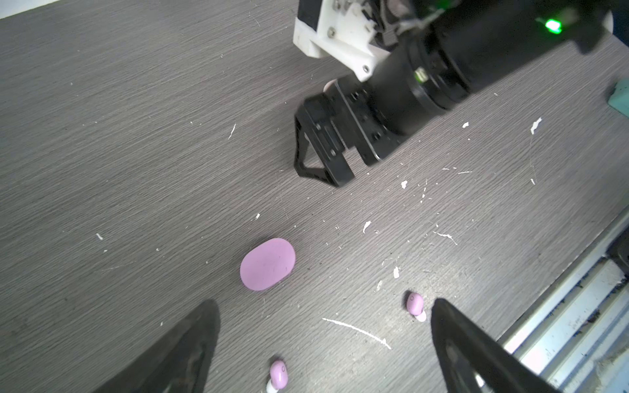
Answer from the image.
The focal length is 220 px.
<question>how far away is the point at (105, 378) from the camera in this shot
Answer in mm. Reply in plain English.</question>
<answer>The point at (105, 378) has a depth from the camera of 216 mm.</answer>
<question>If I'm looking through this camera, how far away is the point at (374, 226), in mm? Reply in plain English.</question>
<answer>The distance between the camera and the point at (374, 226) comes out to 275 mm.</answer>
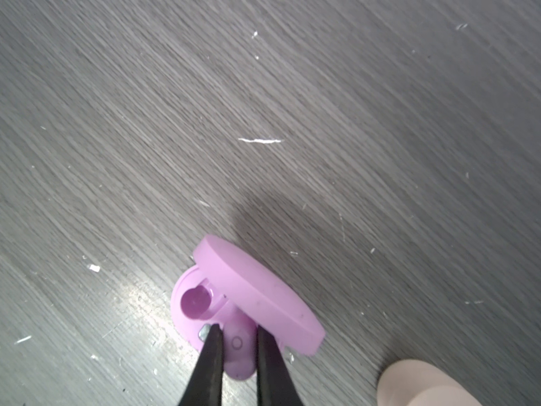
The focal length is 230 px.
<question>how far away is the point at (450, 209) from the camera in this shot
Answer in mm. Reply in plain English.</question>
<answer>The point at (450, 209) has a depth from the camera of 138 mm.</answer>
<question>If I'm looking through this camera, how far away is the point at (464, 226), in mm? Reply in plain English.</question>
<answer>The distance between the camera and the point at (464, 226) comes out to 139 mm.</answer>
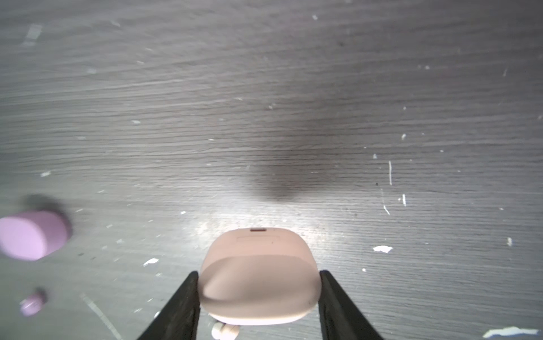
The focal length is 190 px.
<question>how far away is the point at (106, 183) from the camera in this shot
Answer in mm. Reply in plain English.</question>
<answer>The point at (106, 183) has a depth from the camera of 182 mm.</answer>
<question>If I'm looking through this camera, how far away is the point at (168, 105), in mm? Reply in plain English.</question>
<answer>The distance between the camera and the point at (168, 105) comes out to 156 mm.</answer>
